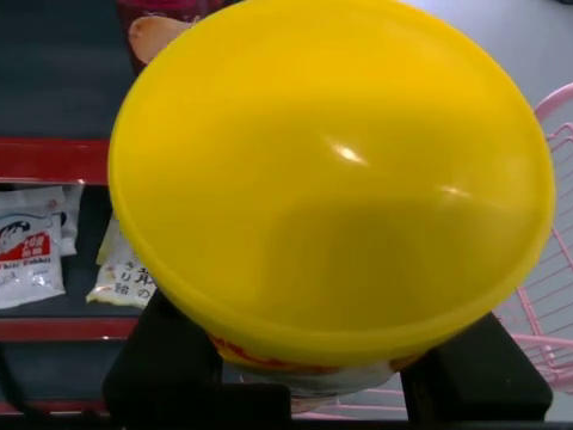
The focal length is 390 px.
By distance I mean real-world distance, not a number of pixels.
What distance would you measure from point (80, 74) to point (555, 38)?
2953mm

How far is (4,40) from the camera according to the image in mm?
404

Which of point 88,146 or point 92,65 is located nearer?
point 88,146

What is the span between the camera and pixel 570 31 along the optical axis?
252.9cm

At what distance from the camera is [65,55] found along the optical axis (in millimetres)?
397

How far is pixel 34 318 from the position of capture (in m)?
0.644

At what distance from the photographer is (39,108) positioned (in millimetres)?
343

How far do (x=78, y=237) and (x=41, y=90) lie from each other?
441 millimetres

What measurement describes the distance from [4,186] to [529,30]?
291.8cm

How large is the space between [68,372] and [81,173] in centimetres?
83.9

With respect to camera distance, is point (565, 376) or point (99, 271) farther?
point (99, 271)

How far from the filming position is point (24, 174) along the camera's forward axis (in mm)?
336

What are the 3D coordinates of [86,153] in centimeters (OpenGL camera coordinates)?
(-17.4, 5.3, -33.2)

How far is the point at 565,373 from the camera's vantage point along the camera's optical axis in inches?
22.21

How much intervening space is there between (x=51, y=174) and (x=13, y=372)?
34.61 inches

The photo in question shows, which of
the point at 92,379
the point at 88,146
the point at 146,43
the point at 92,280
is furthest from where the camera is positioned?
the point at 92,379

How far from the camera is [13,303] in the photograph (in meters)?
0.642

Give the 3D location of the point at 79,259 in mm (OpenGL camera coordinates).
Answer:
(-384, -83, -706)

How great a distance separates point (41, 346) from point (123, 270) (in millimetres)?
515

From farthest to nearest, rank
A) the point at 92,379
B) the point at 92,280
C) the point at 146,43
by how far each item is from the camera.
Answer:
the point at 92,379 > the point at 92,280 > the point at 146,43

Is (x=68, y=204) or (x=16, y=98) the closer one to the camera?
(x=16, y=98)

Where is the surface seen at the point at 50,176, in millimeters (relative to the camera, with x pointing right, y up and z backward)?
(-211, 35, -339)

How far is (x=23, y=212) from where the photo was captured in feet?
2.288
